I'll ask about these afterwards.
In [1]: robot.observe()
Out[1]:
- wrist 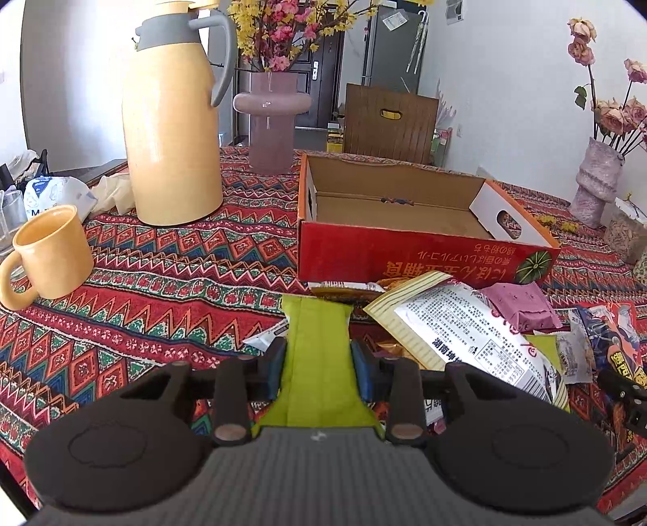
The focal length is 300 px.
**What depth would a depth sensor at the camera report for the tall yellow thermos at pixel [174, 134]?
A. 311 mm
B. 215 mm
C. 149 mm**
A. 311 mm

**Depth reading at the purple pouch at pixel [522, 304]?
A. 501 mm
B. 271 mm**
B. 271 mm

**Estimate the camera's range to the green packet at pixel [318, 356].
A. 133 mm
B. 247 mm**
A. 133 mm

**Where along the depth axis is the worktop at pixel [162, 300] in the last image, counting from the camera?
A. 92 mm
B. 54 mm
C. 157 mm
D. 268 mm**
D. 268 mm

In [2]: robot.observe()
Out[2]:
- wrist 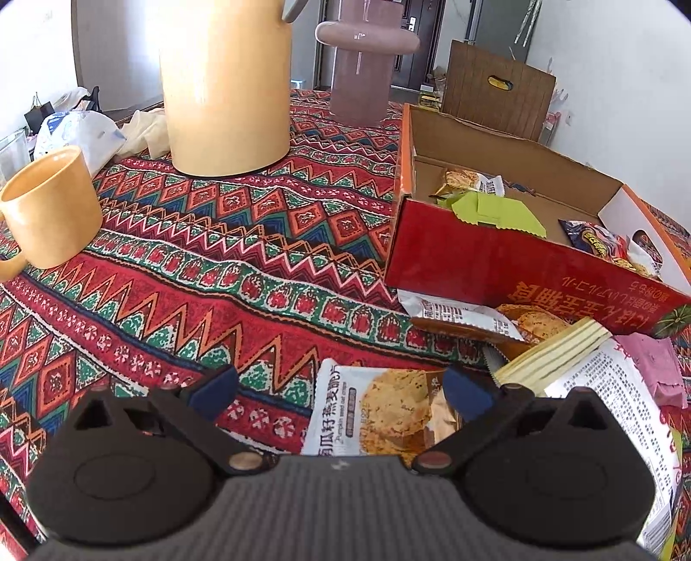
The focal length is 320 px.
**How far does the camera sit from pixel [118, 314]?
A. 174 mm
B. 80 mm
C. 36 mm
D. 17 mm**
A. 174 mm

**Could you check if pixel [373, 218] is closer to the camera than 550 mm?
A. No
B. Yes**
B. Yes

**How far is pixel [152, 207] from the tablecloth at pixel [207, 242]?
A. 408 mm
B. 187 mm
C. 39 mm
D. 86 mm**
D. 86 mm

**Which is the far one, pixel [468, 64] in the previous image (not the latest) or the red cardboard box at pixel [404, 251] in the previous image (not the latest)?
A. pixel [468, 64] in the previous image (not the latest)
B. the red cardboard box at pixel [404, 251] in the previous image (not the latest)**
A. pixel [468, 64] in the previous image (not the latest)

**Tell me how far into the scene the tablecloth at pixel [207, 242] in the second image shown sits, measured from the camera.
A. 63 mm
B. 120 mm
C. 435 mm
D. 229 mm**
D. 229 mm

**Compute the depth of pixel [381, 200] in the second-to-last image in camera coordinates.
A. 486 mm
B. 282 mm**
A. 486 mm

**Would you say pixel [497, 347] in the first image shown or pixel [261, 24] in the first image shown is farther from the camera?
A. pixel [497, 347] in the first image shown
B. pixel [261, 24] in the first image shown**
B. pixel [261, 24] in the first image shown

